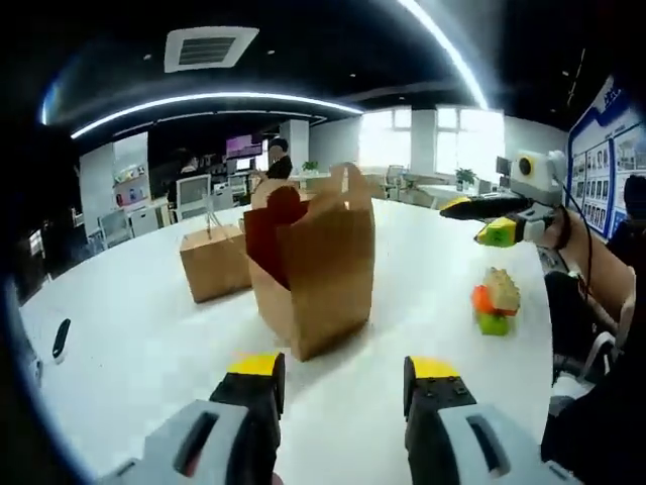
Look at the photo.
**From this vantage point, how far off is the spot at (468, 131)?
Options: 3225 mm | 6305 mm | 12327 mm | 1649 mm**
3225 mm

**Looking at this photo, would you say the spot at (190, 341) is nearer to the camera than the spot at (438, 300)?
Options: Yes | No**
Yes

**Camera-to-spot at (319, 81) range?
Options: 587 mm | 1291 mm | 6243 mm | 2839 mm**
2839 mm

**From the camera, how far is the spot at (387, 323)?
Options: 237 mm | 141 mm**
237 mm

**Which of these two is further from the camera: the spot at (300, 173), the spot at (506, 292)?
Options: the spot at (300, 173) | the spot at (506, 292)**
the spot at (300, 173)

